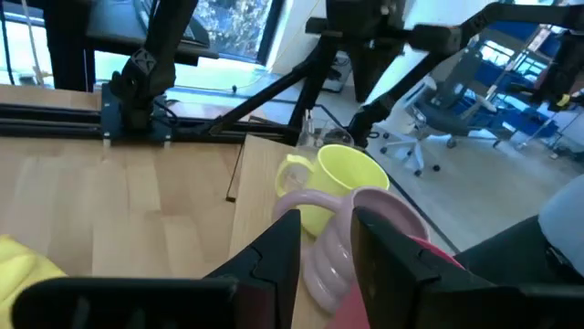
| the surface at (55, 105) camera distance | 58.5 centimeters. |
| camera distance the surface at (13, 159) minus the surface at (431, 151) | -290.4 centimeters. |
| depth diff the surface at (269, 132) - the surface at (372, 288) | 69.6 centimeters. |
